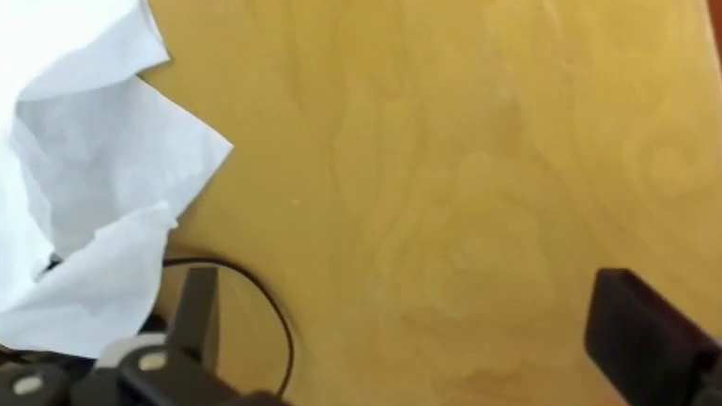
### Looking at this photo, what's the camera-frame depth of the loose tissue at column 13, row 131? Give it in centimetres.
Approx. 27.1 centimetres.

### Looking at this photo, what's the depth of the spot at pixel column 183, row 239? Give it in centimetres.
Approx. 37.1 centimetres.

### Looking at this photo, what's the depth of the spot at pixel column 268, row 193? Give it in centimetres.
Approx. 36.3 centimetres.

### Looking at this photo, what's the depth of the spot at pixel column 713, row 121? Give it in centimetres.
Approx. 36.3 centimetres.

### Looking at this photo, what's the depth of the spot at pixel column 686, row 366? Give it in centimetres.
Approx. 13.3 centimetres.

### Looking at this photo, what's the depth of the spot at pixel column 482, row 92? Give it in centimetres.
Approx. 34.7 centimetres.

